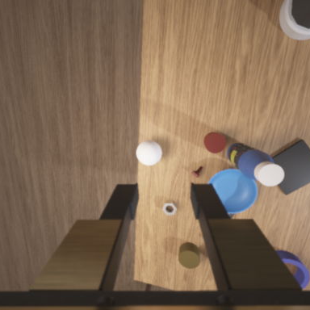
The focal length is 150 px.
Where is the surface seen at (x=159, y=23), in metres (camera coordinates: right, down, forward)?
(0.011, -0.268, 0.304)

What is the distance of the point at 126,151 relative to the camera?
1.398 m

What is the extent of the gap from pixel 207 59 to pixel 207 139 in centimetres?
16.3

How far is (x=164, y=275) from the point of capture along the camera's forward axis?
43.8 centimetres

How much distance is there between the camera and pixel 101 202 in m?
1.592

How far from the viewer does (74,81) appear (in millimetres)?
1376

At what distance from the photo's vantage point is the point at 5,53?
149.0cm

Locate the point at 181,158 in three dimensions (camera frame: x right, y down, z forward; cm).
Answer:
(6.6, 0.9, 35.1)

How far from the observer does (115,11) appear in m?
1.168

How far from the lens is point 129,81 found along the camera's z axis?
1.256 metres

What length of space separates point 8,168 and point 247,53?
7.924ft

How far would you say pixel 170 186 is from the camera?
0.373 meters

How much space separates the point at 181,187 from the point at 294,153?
24.6cm

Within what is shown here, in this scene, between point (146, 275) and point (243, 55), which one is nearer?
point (243, 55)

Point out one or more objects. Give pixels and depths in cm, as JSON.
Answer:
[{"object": "bowl", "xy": [235, 190], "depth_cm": 33.1}, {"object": "bottle", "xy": [255, 164], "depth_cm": 20.2}, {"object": "cylinder", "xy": [215, 142], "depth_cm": 28.7}, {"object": "ball", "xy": [149, 153], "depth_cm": 31.0}, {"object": "tile", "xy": [298, 167], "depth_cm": 28.9}, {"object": "nut", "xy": [167, 209], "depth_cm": 38.1}]

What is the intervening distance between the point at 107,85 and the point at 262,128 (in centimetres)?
131.4
